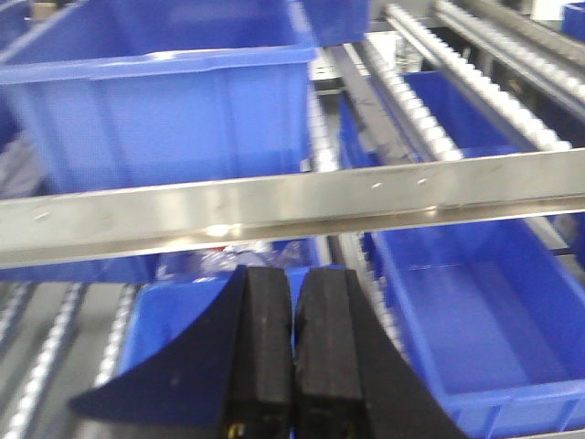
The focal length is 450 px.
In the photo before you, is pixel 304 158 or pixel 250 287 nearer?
pixel 250 287

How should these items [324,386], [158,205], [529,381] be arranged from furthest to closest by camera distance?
[529,381] → [158,205] → [324,386]

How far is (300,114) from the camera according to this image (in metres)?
0.553

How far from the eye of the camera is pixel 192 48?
107.2 centimetres

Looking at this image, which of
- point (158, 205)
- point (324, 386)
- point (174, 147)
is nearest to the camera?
point (324, 386)

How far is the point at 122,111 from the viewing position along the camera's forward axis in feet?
1.688

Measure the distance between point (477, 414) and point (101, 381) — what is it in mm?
723

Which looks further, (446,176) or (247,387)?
(446,176)

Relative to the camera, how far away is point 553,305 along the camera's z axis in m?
0.936

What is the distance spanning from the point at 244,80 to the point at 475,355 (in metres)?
0.854

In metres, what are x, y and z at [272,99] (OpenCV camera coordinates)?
(-0.012, -0.123, 0.553)

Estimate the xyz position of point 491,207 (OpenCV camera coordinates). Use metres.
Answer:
(0.284, 0.011, 0.618)

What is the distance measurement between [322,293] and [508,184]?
0.580 m

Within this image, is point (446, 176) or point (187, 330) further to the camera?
point (446, 176)

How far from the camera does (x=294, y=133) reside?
523 millimetres

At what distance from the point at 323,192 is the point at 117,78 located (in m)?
0.282

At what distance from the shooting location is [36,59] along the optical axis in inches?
24.45

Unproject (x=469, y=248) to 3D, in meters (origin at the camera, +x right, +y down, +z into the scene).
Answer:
(0.468, 0.123, 1.135)

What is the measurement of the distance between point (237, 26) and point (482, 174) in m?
0.688

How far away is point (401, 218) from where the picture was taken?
61.2cm

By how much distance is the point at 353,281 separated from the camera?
0.359 ft

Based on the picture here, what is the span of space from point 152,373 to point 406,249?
1.227m

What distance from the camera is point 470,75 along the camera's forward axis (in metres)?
1.005
